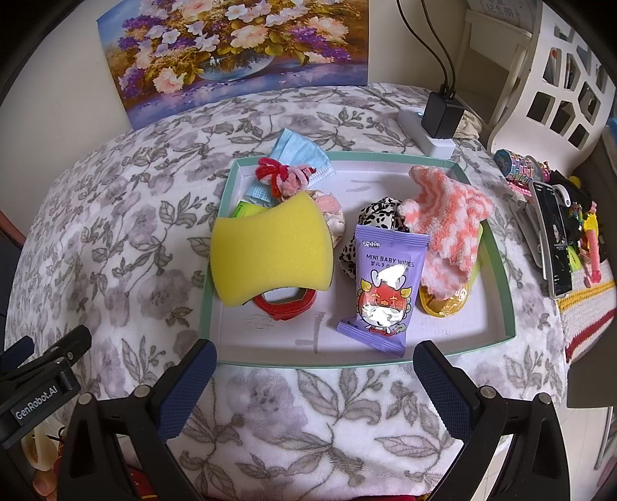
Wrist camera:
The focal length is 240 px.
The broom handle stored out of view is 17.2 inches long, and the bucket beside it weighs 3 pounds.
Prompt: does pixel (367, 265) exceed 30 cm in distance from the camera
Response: No

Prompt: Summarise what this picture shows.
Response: A gripper is poised over a floral-covered table holding a shallow tray with a yellow sponge, a purple packet of wipes, cloths and other small items, with a flower painting behind.

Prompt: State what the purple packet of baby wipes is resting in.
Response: The purple packet is resting in a white tray with a green rim.

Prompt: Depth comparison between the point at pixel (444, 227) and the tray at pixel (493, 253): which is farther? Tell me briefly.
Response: The tray is farther.

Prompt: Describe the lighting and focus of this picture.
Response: Evenly lit and mostly sharp.

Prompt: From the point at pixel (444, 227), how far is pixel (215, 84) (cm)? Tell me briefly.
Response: Around 52.2 cm.

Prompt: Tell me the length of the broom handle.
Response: The broom handle is 17.2 inches long.

